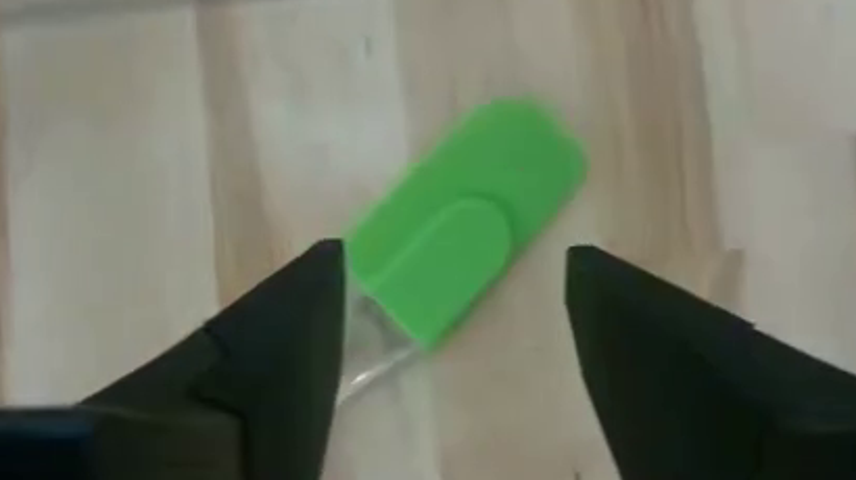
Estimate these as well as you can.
Query: How close are the fingertips to the small green chunk at pixel (466, 241), distance-wise? Measure in cm. Tell me briefly.
Result: Roughly 5.5cm.
